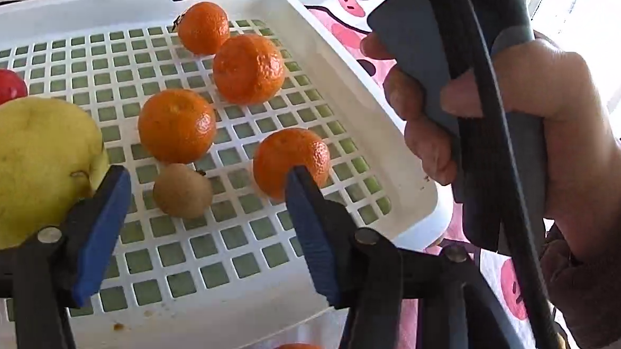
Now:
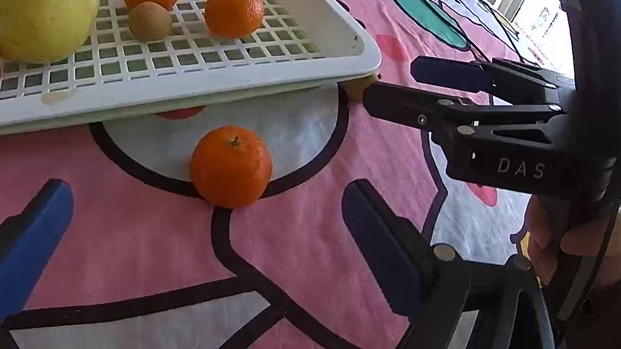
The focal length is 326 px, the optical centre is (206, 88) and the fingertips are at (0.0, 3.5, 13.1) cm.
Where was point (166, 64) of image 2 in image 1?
[208, 249]
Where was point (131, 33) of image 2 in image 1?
[160, 205]
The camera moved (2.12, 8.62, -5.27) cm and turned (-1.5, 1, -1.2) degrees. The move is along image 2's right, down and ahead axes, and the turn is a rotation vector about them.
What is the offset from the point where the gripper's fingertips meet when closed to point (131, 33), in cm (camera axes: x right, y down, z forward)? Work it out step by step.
Same point in image 1: (160, 205)
Lens distortion: small
Corrected for the turn = (160, 205) rotated by (1.5, -1, 1.2) degrees = (152, 195)
Parallax in y = 195 - 33 = 162 px
Pixels from centre = 195 - 88 = 107 px
Depth = (focal length * move down - pixels from centre * move ahead) / parallax = (326 * 8.62 - 107 * (-5.27)) / 162 = (2810.12 - (-563.89)) / 162 = 3374.01 / 162 = 20.8 cm
Right of the camera = (x - centre x) * depth / focal length = (131 - 206) * 20.8 / 326 = -4.8 cm
Down from the camera = (y - centre y) * depth / focal length = (33 - 88) * 20.8 / 326 = -3.5 cm
From the fingertips = (right, down, depth) - fingertips = (-4.8, -3.5, 20.8) - (0.0, 3.5, 13.1) = (-4.8, -7.0, 7.7) cm
Is that point where the fingertips would close? no
